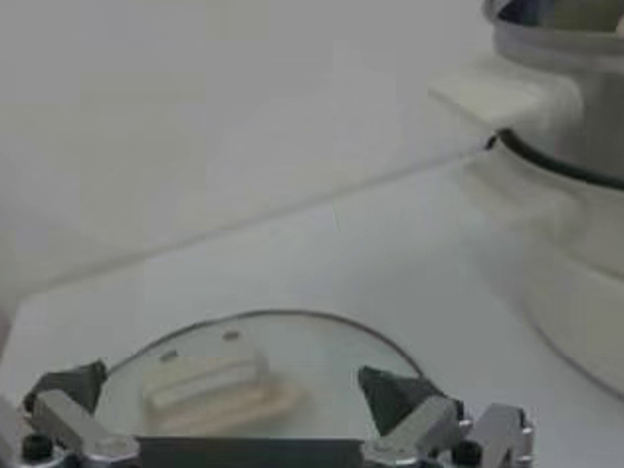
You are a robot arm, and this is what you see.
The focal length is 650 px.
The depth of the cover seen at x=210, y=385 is 42.1 centimetres.
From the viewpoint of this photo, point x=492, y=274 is 54.5 centimetres away.
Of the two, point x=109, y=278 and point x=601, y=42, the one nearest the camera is point x=601, y=42.
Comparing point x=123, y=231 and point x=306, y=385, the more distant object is point x=123, y=231.
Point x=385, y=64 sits 68.2 centimetres from the camera.
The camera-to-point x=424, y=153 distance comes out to 73.3 centimetres.
